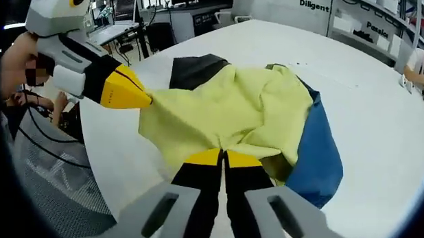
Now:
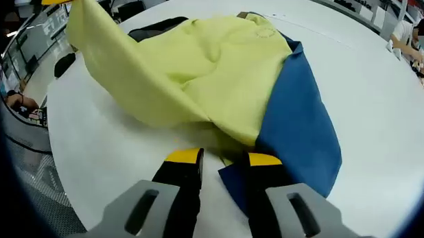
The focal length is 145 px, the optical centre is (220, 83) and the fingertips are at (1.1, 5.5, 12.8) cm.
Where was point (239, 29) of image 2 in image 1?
[271, 80]
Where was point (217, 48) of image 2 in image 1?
[259, 100]
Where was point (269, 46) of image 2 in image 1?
[296, 97]
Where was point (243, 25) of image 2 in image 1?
[272, 77]
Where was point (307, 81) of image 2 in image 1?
[323, 125]
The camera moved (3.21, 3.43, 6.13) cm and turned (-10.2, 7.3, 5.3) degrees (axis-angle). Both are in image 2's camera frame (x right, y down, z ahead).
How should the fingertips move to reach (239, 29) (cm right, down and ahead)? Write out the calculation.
Same point in image 1: (271, 80)
Lens distortion: too large to triangulate
Depth ≈ 23.9 cm
Right of the camera ≈ 3.4 cm
Down from the camera ≈ -9.6 cm
From the fingertips = (right, down, depth) - fingertips = (3.4, -9.6, 23.9) - (1.1, 5.5, 12.8) = (2.3, -15.1, 11.1) cm
Would closing now pinch that exact spot? no
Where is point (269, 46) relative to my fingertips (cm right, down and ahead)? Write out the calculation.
Same point in image 1: (296, 97)
Lens distortion: too large to triangulate
Depth ≈ 19.8 cm
Right of the camera ≈ 7.1 cm
Down from the camera ≈ -5.4 cm
From the fingertips = (right, down, depth) - fingertips = (7.1, -5.4, 19.8) - (1.1, 5.5, 12.8) = (6.0, -10.9, 7.0) cm
Would closing now pinch that exact spot? no
